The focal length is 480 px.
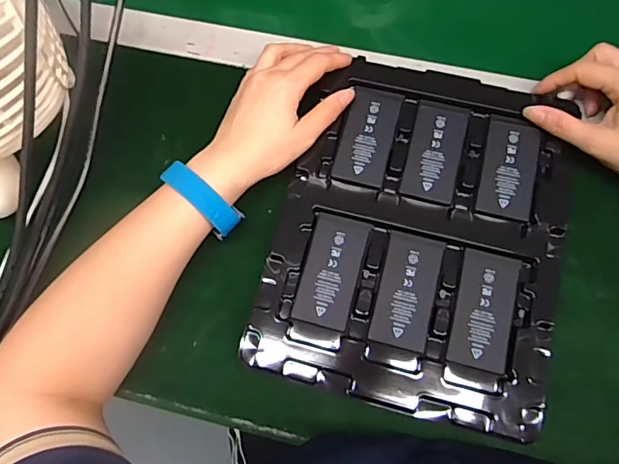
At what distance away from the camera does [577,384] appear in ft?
1.183

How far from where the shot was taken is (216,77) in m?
0.440

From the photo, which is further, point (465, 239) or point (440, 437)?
point (465, 239)

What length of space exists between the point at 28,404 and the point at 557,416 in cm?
36.5

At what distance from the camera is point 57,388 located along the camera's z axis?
316 mm

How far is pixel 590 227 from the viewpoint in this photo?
1.265 feet

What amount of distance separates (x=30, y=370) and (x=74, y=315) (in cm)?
4.2

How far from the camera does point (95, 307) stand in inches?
12.95

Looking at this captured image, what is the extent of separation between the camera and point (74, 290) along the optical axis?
325 mm

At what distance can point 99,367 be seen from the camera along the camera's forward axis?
13.17 inches

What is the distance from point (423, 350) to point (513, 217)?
12.7 centimetres

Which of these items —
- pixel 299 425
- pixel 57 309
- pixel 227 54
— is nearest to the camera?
pixel 57 309

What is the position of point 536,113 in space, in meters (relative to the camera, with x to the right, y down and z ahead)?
(0.183, -0.096, 0.388)

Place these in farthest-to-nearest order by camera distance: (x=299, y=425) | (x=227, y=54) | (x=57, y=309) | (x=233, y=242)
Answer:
(x=227, y=54) > (x=233, y=242) > (x=299, y=425) > (x=57, y=309)

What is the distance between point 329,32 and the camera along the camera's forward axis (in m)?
0.518

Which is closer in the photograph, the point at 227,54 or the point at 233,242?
the point at 233,242

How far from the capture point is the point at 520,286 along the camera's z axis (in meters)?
0.366

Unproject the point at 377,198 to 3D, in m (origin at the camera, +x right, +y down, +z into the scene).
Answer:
(0.056, -0.027, 0.392)

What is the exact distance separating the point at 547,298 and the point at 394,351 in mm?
125

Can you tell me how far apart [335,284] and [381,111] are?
6.05 inches

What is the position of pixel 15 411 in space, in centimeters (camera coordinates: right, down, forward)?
(-18.4, 11.3, 30.2)

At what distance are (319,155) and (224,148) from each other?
8.1 cm
